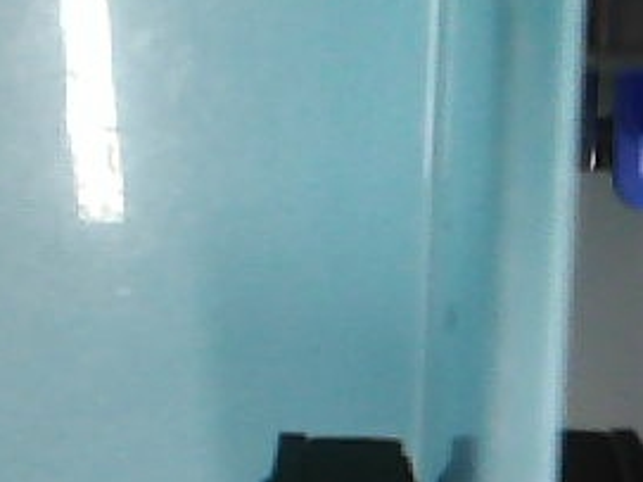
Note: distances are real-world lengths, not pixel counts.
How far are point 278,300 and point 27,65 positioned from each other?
0.210 ft

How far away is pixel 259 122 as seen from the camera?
0.217 metres

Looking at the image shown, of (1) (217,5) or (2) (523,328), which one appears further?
(1) (217,5)

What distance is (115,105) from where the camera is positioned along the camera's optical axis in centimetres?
22.2

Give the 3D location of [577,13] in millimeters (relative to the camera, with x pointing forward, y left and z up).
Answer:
(102, -23, 20)

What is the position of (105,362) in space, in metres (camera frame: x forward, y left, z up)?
(0.226, 0.040, -0.022)

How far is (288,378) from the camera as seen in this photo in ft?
0.734

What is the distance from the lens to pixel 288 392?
8.86 inches

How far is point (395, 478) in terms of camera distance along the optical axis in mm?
104

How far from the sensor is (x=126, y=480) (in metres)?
0.230

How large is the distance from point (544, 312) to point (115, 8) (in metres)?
0.149

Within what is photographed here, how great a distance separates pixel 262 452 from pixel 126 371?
0.098 ft

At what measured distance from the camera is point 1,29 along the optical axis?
227 millimetres

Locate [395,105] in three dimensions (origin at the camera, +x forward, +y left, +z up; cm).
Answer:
(21.6, -1.3, 2.5)

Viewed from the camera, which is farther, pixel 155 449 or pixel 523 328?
pixel 155 449

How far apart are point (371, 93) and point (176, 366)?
0.205ft

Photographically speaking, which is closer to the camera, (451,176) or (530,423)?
(530,423)

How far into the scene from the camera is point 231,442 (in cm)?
22.9

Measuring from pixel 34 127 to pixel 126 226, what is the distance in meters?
0.025

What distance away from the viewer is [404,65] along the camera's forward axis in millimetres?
217

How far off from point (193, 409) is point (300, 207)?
0.043 meters
